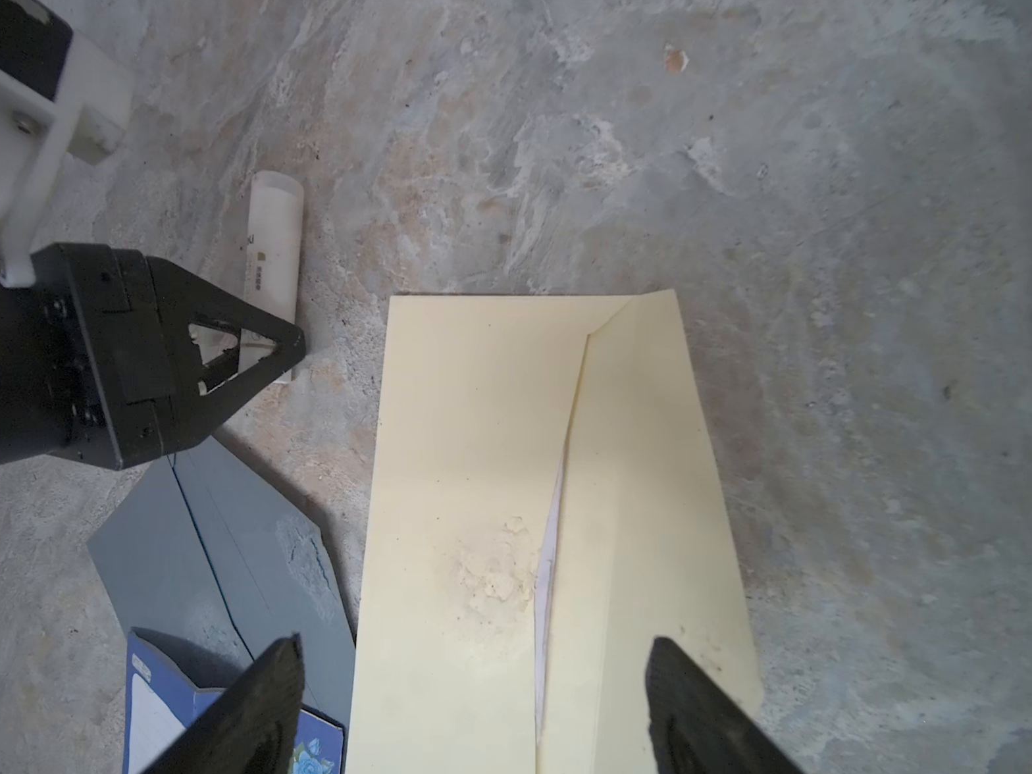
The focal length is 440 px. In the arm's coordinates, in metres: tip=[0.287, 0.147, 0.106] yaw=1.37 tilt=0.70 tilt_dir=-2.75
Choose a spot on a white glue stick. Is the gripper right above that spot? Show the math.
White glue stick: pixel (272, 253)
Spot straight below the gripper: (556, 565)
Gap right in the picture ≈ -0.142 m
Gap up in the picture ≈ 0.141 m
Picture right, in the arm's axes = (cos(yaw), sin(yaw)) = (cos(1.37), sin(1.37)) = (0.199, 0.980)
Picture up, in the arm's axes = (-sin(yaw), cos(yaw)) = (-0.980, 0.199)
Move = gap right · picture right + gap up · picture up = -0.142 · (0.199, 0.980) + 0.141 · (-0.980, 0.199) = (-0.166, -0.111) m
New position = tip + move = (0.287, 0.147) + (-0.166, -0.111) = (0.121, 0.036) m
Distance to move = √((-0.166)² + (-0.111)²) = 0.200 m
Lined up (within 0.02 m)? 0.200 ≥ 0.02, so no
